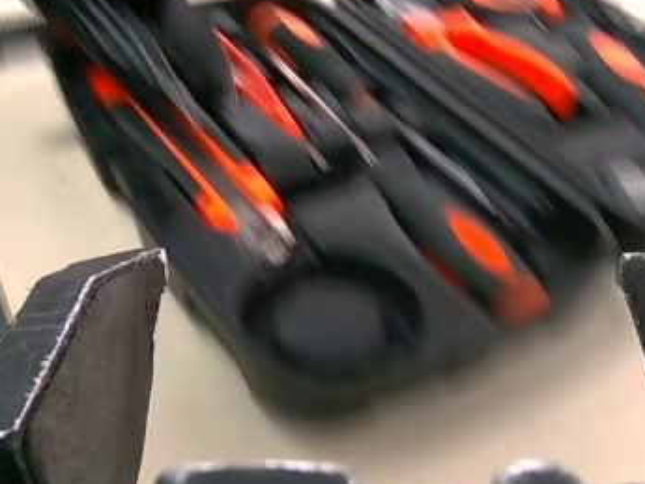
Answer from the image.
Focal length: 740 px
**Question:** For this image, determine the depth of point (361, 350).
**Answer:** About 9.1 in.

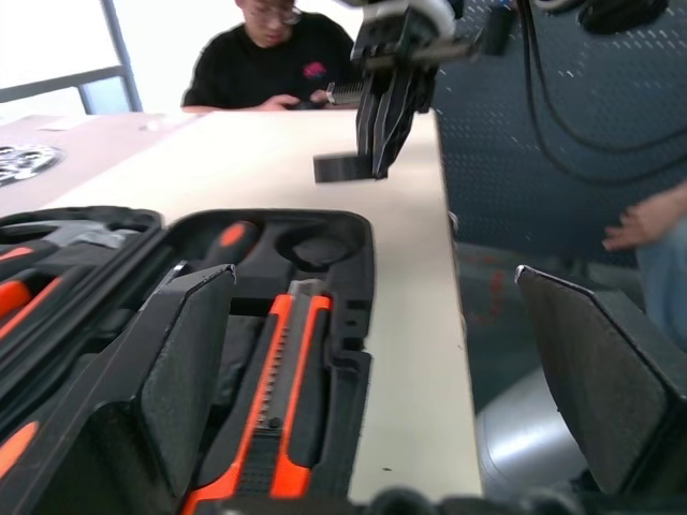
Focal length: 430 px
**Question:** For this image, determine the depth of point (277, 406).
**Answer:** About 6.5 in.

